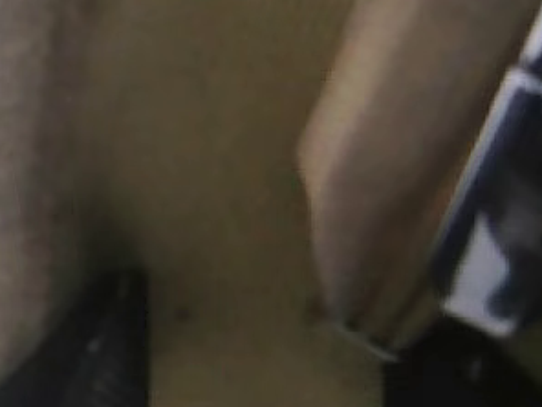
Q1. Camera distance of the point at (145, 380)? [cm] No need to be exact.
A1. 12

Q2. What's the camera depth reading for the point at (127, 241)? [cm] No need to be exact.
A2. 11

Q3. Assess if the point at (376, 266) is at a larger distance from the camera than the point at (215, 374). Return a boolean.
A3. False

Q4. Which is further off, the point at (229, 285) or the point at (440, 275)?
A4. point at (229, 285)

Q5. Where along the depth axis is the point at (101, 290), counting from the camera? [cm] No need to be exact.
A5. 11

